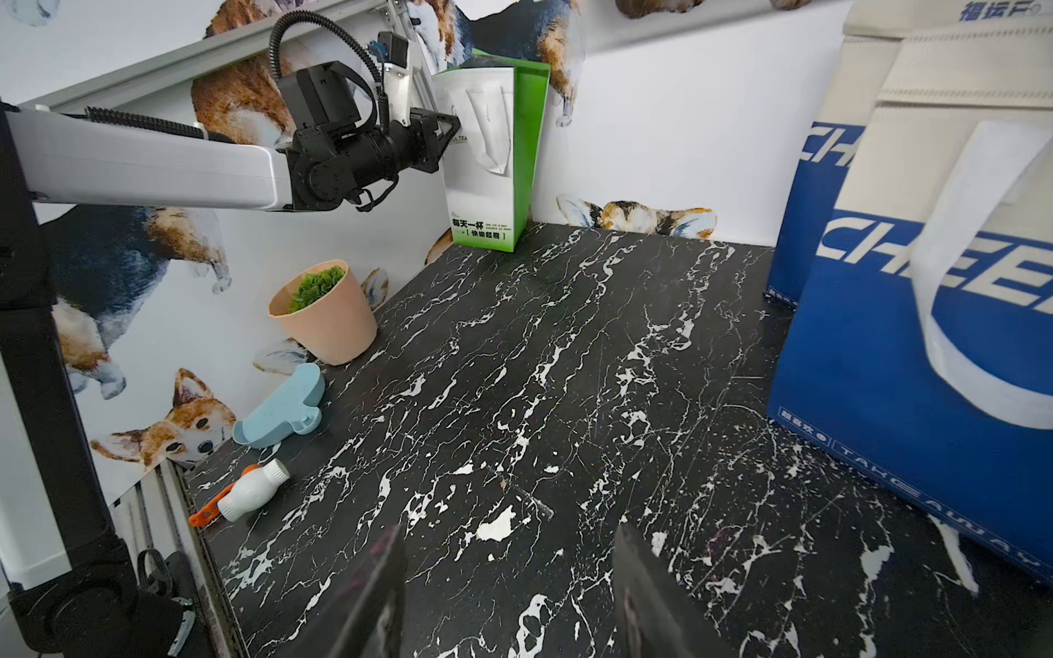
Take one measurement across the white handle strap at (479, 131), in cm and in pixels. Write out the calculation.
True size ≈ 6.9 cm
Edges: (463, 134), (508, 126)
Apparent size = √((508 - 463)² + (134 - 126)²) = 46 px
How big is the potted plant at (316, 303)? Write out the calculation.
True size ≈ 16.6 cm
Edges: (299, 273), (349, 360)
Apparent size = √((349 - 299)² + (360 - 273)²) = 100 px
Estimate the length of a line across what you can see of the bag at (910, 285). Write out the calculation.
True size ≈ 27.6 cm
Edges: (910, 37), (910, 501)
Apparent size = 501 - 37 = 464 px
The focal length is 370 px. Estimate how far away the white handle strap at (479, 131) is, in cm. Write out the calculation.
Depth = focal length · true size / apparent size = 370 · 6.9 / 46 = 55.5 cm
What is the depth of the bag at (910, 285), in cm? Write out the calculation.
Depth = focal length · true size / apparent size = 370 · 27.6 / 464 = 22.0 cm
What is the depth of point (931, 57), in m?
0.191
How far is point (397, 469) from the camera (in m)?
0.435
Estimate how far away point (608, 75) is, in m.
0.531
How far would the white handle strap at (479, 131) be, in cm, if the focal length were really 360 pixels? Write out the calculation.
Depth = focal length · true size / apparent size = 360 · 6.9 / 46 = 54.0 cm
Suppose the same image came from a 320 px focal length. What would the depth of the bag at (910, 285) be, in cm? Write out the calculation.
Depth = focal length · true size / apparent size = 320 · 27.6 / 464 = 19.0 cm
